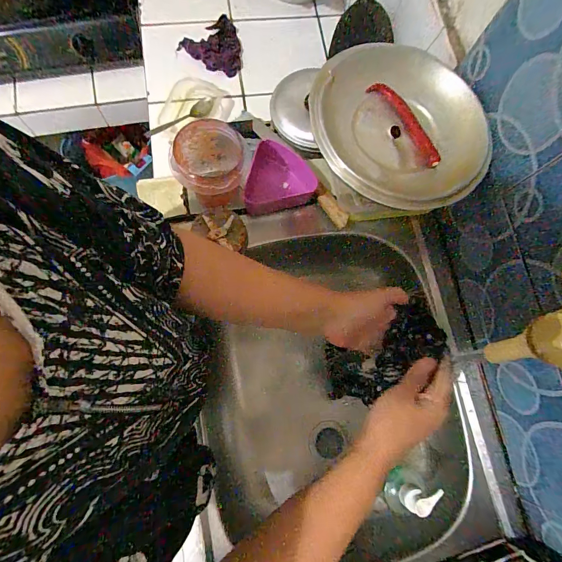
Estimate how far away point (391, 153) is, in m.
0.404
